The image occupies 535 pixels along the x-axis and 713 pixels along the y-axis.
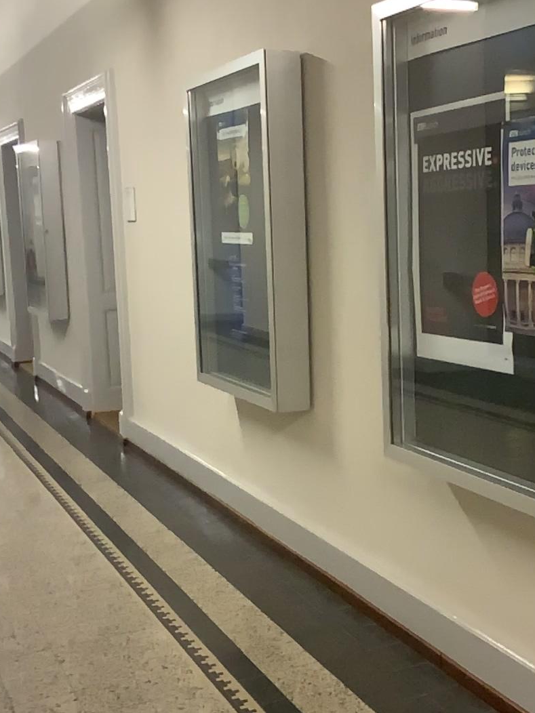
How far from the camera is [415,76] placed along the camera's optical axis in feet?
11.1

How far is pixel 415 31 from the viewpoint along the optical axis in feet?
11.0

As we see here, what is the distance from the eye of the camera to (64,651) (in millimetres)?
3953

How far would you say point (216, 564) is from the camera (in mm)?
4931

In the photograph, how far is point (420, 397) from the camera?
3.59 metres

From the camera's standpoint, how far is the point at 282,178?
455cm

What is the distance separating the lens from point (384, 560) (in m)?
4.01

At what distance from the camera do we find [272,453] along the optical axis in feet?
16.3

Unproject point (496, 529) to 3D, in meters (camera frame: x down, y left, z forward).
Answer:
(0.54, -0.71, 3.34)

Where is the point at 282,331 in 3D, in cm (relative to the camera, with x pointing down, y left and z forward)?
(-11, -7, 470)

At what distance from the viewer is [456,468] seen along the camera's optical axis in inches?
134

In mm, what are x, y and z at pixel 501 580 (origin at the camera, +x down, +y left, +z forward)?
(696, -725, 3317)
